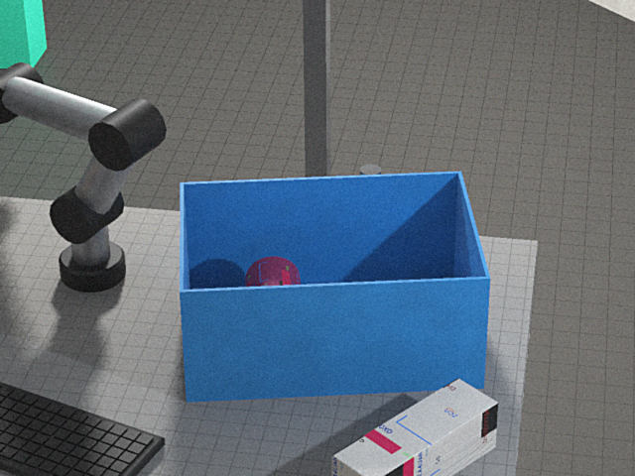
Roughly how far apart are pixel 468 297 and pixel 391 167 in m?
2.241

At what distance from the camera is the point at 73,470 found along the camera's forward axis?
1.961 meters

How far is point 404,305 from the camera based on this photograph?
2037 millimetres

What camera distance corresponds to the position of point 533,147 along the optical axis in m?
4.343

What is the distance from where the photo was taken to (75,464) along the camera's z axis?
77.69 inches

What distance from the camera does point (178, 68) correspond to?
4.741 meters

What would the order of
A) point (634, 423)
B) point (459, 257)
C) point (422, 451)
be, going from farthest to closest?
1. point (634, 423)
2. point (459, 257)
3. point (422, 451)

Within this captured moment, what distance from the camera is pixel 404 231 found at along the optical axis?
228.2 centimetres

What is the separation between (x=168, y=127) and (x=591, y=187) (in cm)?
114.2

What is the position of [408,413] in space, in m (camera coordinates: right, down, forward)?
(0.108, 0.208, 1.962)

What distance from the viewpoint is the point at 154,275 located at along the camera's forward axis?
2339 millimetres

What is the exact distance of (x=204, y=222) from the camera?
225.3cm

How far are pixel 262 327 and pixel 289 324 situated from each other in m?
0.033

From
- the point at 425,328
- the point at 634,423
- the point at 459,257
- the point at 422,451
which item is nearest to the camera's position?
the point at 422,451

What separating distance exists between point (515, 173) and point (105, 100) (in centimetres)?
116.8

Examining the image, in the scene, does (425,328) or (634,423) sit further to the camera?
(634,423)

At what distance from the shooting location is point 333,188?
223.8 cm

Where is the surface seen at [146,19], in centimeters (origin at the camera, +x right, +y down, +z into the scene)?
(-52.0, -66.4, 502.2)

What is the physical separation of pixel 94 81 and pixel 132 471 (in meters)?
2.836

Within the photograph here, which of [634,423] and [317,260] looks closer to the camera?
[317,260]

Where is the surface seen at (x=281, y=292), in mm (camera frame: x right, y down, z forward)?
(-44, 66, 2014)

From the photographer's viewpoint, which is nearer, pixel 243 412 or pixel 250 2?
pixel 243 412

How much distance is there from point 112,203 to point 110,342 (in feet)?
0.634
